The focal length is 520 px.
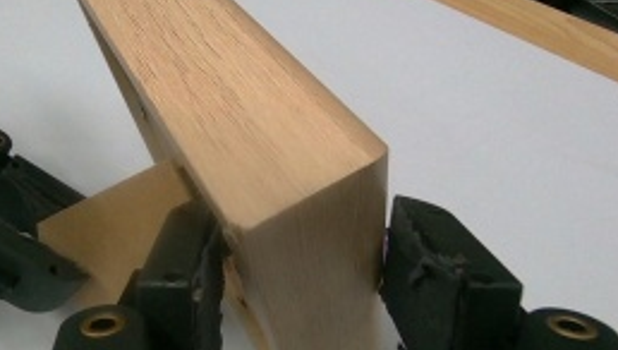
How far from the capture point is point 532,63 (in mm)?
338

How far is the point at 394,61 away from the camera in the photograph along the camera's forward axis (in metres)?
0.331

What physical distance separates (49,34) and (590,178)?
13.02 inches

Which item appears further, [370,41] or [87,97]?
[370,41]

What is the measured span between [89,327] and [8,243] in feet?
0.321

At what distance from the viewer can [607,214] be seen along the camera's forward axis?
0.246 m

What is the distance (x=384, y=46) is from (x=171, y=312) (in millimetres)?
300

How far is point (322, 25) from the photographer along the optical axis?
361mm

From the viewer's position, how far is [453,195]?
0.249 metres

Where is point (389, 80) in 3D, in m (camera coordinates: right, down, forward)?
(0.045, -0.055, 0.316)

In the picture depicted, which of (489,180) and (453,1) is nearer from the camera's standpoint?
(489,180)

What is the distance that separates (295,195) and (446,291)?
0.025m

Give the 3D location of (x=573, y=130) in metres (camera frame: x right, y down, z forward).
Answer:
(0.137, -0.022, 0.290)

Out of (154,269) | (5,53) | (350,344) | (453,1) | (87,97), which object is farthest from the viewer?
(453,1)

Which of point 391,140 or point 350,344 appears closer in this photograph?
point 350,344

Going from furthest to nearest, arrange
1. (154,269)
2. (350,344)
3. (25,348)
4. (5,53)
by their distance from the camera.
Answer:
(5,53) > (25,348) > (350,344) > (154,269)

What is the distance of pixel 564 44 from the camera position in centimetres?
39.6

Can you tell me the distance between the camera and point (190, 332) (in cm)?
6.8

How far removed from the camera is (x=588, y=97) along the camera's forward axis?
1.027 feet

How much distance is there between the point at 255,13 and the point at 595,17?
1599 mm

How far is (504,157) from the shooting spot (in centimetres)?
27.1

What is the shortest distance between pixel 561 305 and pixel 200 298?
18.1 cm

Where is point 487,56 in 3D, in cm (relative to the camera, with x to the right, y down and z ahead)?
(10.8, -7.2, 34.0)
